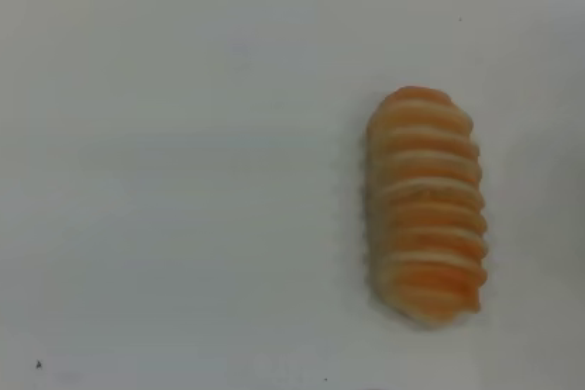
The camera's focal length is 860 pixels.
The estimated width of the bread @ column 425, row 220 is 6.5 centimetres.
